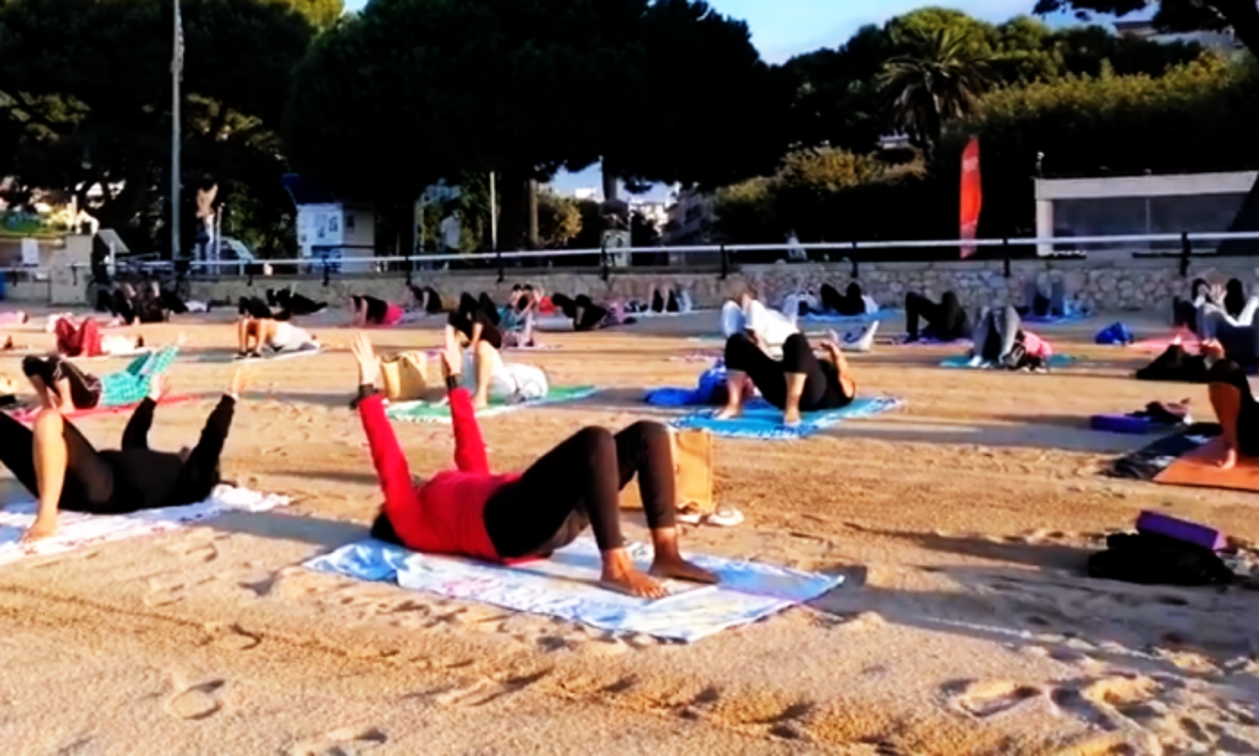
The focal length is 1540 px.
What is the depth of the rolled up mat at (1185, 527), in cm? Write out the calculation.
Edges: (1136, 518), (1225, 541)
Real size ≈ 35.1 cm
Size in the image = √((1225 − 1136)² + (541 − 518)²) = 92 px
Depth = focal length × real size ÷ size in the image = 1540 × 35.1 ÷ 92 = 587.5 cm
